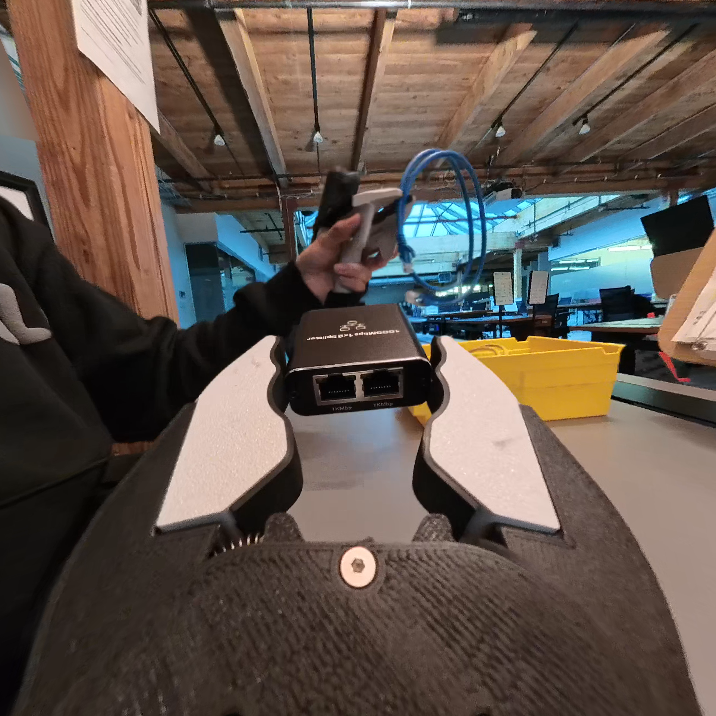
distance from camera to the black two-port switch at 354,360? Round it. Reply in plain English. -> Roughly 11 centimeters from the viewpoint.
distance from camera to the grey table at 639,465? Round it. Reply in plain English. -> Roughly 30 centimeters from the viewpoint.
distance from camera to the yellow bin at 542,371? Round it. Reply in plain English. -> Roughly 41 centimeters from the viewpoint.
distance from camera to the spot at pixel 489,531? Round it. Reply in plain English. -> Roughly 6 centimeters from the viewpoint.
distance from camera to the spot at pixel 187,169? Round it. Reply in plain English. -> Roughly 421 centimeters from the viewpoint.
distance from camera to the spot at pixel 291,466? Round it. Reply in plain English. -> Roughly 7 centimeters from the viewpoint.
